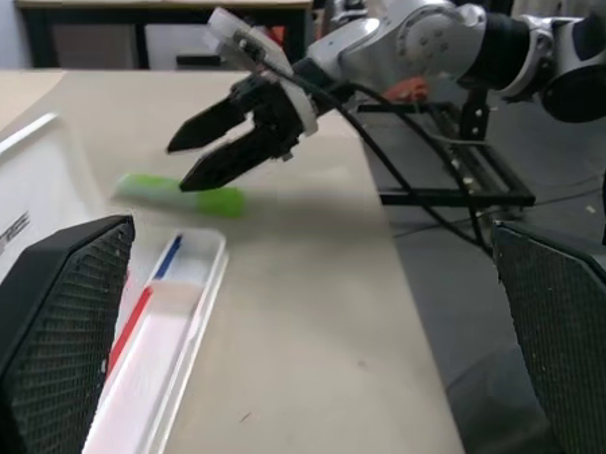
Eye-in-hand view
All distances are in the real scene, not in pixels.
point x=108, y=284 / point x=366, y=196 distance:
36 centimetres
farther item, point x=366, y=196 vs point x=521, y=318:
Point x=366, y=196
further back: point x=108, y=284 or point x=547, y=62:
Point x=547, y=62
